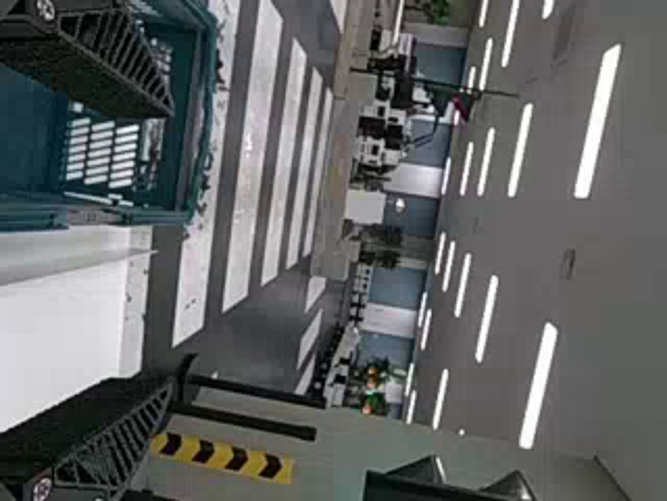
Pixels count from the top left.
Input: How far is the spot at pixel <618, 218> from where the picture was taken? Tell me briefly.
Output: The camera is 3.22 m from the spot at pixel <618, 218>.
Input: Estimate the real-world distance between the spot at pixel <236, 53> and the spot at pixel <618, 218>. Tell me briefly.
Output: Approximately 2.87 m.
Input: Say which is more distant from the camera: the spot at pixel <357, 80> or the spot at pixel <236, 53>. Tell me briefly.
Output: The spot at pixel <357, 80>, I'd say.
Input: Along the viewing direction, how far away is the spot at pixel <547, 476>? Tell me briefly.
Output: The depth is 2.64 m.
